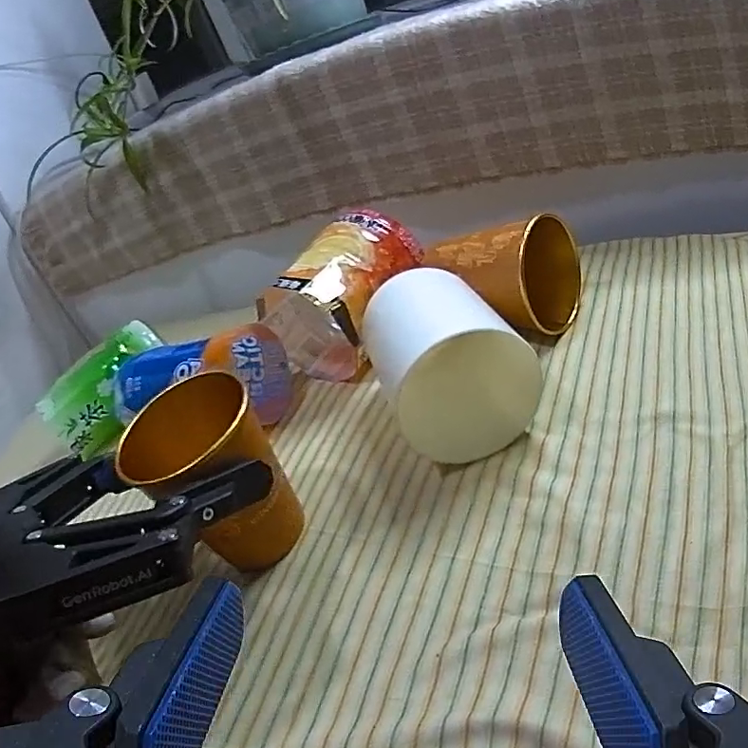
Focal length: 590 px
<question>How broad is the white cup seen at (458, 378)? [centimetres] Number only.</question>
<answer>6.5</answer>
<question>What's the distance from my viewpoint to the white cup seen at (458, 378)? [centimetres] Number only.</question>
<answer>26.4</answer>
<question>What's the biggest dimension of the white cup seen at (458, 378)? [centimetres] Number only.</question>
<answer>10.8</answer>
